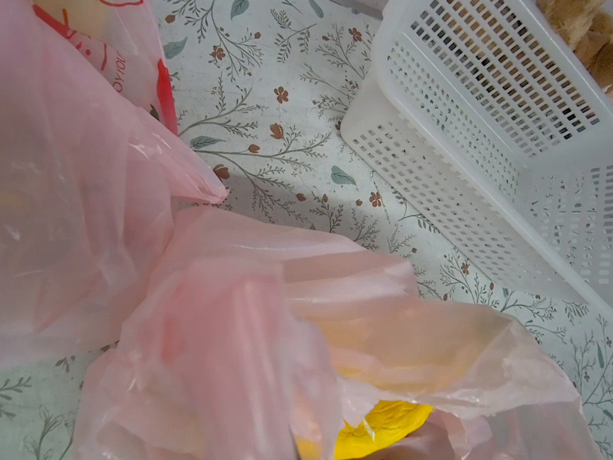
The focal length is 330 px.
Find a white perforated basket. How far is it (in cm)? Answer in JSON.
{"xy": [480, 119], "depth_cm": 44.3}
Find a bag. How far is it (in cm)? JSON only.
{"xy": [2, 180], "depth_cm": 12.5}
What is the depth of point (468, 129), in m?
0.43
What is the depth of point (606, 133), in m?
0.41
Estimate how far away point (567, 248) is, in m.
0.38
